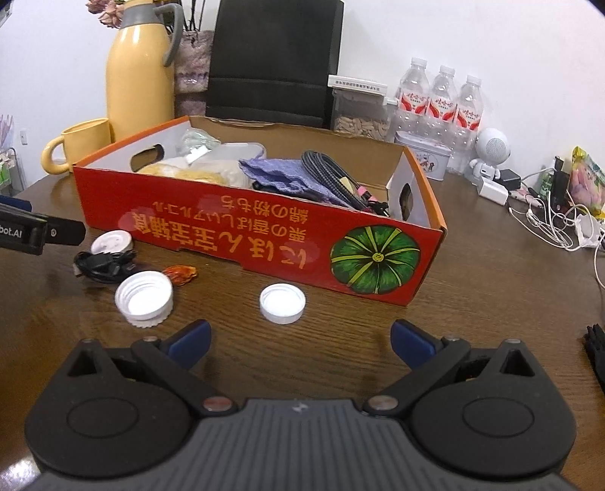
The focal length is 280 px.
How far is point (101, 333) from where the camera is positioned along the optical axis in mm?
150

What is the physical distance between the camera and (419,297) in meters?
0.22

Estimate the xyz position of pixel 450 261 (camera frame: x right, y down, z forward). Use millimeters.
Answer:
(155, 9, 265)

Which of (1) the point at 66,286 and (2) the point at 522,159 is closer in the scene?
(1) the point at 66,286

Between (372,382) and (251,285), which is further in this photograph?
(251,285)

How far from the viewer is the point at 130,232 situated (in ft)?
0.74

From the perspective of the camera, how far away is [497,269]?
0.26 meters

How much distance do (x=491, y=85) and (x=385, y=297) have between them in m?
0.58

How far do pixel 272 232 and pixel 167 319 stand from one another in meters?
0.09

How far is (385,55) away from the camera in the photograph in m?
0.47

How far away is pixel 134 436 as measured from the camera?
38 millimetres

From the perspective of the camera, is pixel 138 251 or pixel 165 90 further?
pixel 165 90

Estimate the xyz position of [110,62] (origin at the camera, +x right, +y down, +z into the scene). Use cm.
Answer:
(-34.5, -34.4, 33.2)

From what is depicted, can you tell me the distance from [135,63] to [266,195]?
431mm

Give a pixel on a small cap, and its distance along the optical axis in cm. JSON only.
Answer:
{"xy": [282, 303], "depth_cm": 18.5}

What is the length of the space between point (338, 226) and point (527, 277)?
266 millimetres

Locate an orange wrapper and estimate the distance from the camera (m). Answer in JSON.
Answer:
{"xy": [181, 273], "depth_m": 0.195}

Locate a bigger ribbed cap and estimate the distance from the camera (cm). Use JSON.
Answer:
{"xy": [145, 298], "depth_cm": 16.5}

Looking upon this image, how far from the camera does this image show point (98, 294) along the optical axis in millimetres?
176

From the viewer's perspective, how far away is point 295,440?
44mm
